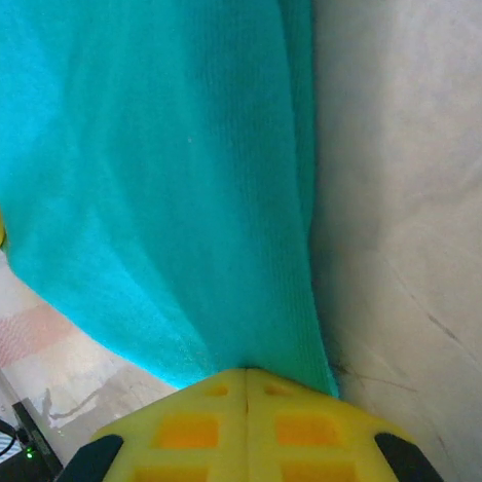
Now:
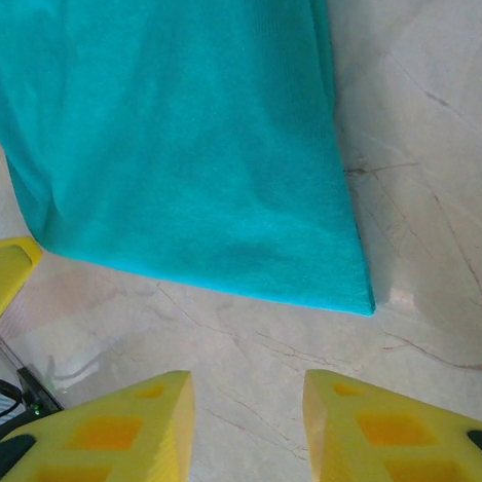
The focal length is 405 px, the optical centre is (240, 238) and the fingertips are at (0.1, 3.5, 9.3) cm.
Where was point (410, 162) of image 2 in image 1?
[405, 386]
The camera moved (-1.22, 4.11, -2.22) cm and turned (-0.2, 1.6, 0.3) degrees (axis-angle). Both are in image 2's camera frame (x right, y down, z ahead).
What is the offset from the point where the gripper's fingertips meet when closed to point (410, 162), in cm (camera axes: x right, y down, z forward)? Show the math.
Same point in image 1: (405, 386)
Lens distortion: small
With the camera's turn undone = (405, 386) rotated by (0.2, -1.6, -0.3) degrees = (393, 382)
Disparity in y = 382 - 162 = 220 px
Pixels from centre = 382 - 238 = 144 px
Depth = (focal length × move down - pixels from centre × move ahead) / disparity = (405 × 4.11 - 144 × (-2.22)) / 220 = (1664.55 - (-319.68)) / 220 = 1984.23 / 220 = 9.0 cm
Right of the camera = (x - centre x) × depth / focal length = (410 - 240) × 9.0 / 405 = 3.8 cm
Down from the camera = (y - centre y) × depth / focal length = (162 - 238) × 9.0 / 405 = -1.7 cm
Offset = (right, down, depth) - fingertips = (3.8, -1.7, 9.0) - (0.1, 3.5, 9.3) = (3.7, -5.2, -0.3) cm
Between the fingers? no
